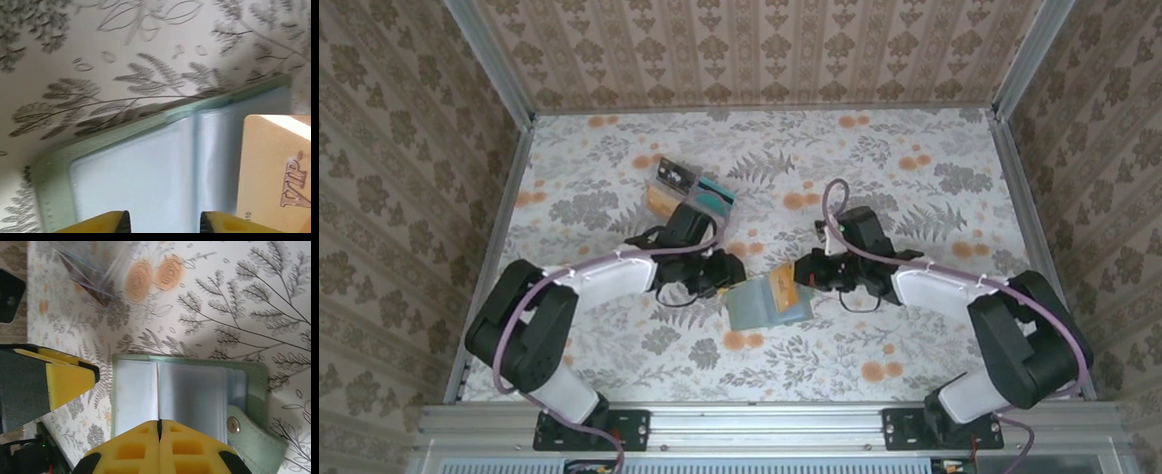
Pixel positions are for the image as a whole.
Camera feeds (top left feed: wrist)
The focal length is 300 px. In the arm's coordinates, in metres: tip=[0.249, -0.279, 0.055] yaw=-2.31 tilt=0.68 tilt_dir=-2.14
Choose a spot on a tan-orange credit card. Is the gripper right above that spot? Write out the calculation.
Tan-orange credit card: at (295, 176)
Going straight down, the gripper lands at: (106, 176)
Gap right in the picture ≈ 0.077 m
Gap up in the picture ≈ -0.013 m
Picture right, in the arm's axes = (cos(yaw), sin(yaw)) = (cos(-2.31), sin(-2.31)) = (-0.674, -0.739)
Picture up, in the arm's axes = (-sin(yaw), cos(yaw)) = (0.739, -0.674)
Move = gap right × picture right + gap up × picture up = 0.077 × (-0.674, -0.739) + (-0.013) × (0.739, -0.674) = (-0.062, -0.048) m
New position = tip + move = (0.249, -0.279) + (-0.062, -0.048) = (0.187, -0.327) m
Distance to move = √((-0.062)² + (-0.048)²) = 0.078 m
Lined up (within 0.02 m)? 0.078 ≥ 0.02, so no
